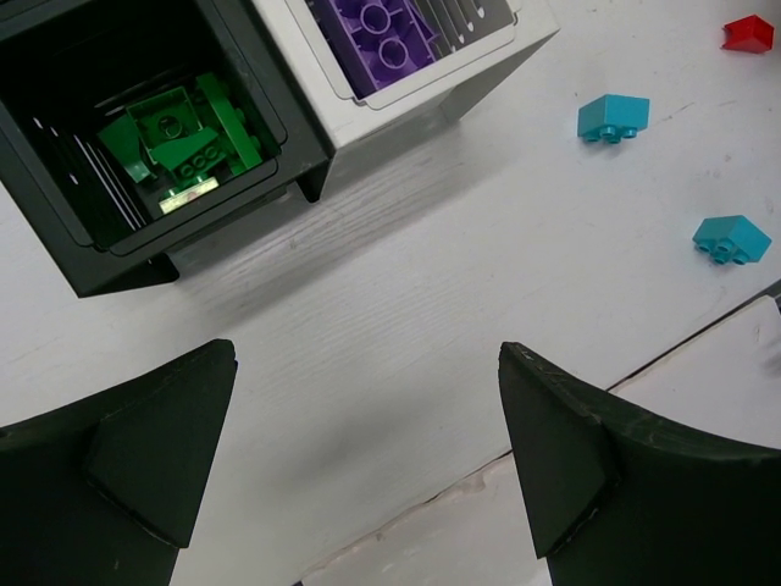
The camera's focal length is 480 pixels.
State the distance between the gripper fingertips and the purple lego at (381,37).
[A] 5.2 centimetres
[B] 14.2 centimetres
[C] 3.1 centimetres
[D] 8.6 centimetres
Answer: B
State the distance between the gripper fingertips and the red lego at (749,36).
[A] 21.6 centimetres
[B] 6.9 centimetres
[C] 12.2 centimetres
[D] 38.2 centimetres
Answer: D
